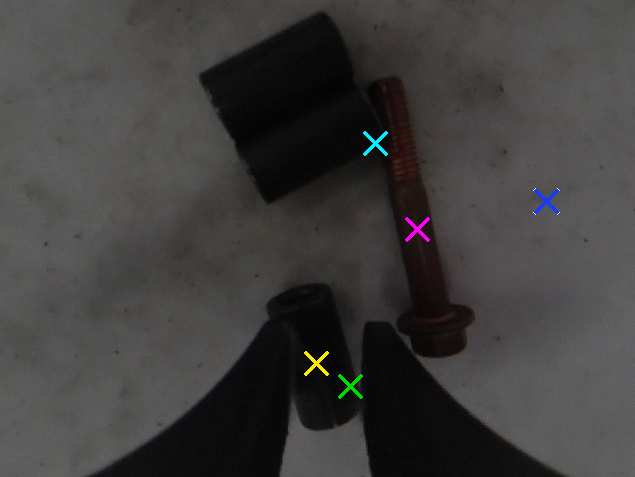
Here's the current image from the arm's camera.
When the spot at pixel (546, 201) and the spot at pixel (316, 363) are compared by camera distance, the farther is the spot at pixel (546, 201).
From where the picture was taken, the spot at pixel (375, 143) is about 11.8 centimeters away.
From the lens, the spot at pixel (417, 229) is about 12.7 centimeters away.
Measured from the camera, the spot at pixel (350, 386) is 12.6 centimeters away.
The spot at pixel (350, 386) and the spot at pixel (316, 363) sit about 1.3 centimeters from each other.
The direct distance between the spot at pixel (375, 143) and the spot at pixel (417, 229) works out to 2.5 centimeters.
